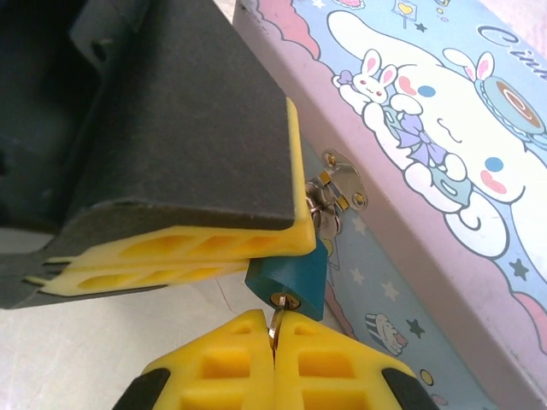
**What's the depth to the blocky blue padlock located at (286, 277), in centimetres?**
8.5 cm

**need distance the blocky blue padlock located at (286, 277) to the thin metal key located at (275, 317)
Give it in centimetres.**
1.2 cm

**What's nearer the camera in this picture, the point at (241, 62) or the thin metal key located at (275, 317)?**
The point at (241, 62)

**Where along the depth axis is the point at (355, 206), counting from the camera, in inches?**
4.2 in

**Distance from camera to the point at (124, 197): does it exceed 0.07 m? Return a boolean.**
False

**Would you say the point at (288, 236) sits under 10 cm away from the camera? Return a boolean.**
True

